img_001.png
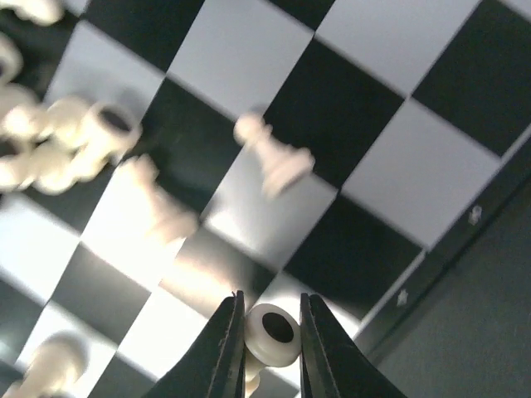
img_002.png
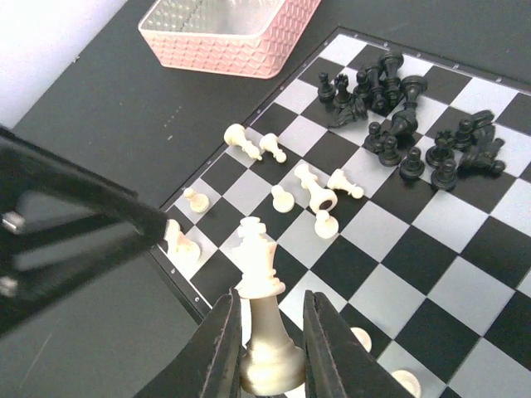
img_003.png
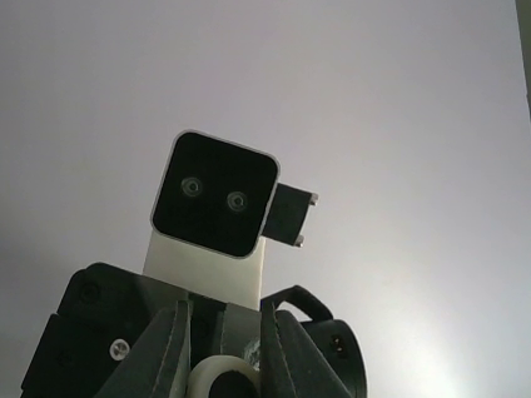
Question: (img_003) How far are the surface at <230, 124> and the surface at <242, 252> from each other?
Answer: Around 58.8 centimetres.

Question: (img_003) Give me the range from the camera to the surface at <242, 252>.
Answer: Roughly 18.8 centimetres from the viewpoint.

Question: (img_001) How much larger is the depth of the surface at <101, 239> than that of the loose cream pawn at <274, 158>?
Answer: Just about 2.4 centimetres.

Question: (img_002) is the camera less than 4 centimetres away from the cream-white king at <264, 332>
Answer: no

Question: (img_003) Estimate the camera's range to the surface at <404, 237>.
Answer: Roughly 80.5 centimetres.

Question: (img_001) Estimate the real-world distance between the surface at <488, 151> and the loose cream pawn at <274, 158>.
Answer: ~6.0 centimetres

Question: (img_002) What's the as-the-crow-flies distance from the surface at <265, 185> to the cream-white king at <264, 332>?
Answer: approx 17.5 centimetres

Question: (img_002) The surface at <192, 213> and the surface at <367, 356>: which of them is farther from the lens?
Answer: The surface at <192, 213> is further away.

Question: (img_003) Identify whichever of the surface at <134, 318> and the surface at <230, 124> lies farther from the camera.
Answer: I think the surface at <230, 124>.

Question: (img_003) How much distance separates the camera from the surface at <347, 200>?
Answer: 79.0 centimetres or so.

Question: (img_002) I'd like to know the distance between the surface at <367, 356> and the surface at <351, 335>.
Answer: approx 0.8 centimetres

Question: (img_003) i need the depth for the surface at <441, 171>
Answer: Looks like 81.4 centimetres.

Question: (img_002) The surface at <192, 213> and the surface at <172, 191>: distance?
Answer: They're about 5.1 centimetres apart.

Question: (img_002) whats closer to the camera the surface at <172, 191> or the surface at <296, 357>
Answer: The surface at <296, 357> is nearer the lens.

